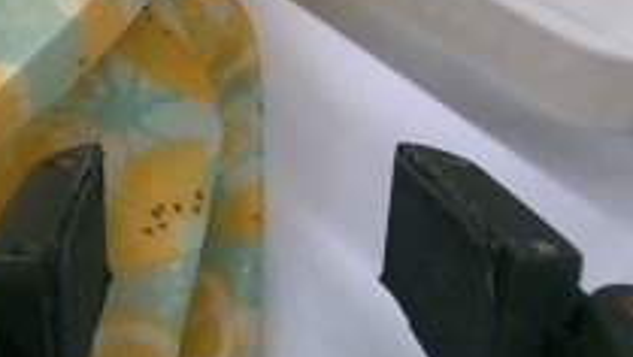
The z-distance from the camera to pixel (x=570, y=77) is 146 mm.
Between pixel (x=107, y=22) and pixel (x=413, y=92), the object deeper in the scene is pixel (x=413, y=92).
Pixel (x=346, y=279) and pixel (x=570, y=77) are 66 mm apart.
Between pixel (x=455, y=291) and pixel (x=346, y=279), the one closer to the camera is pixel (x=455, y=291).
From the look of it, pixel (x=71, y=334) is 74 mm from the camera.
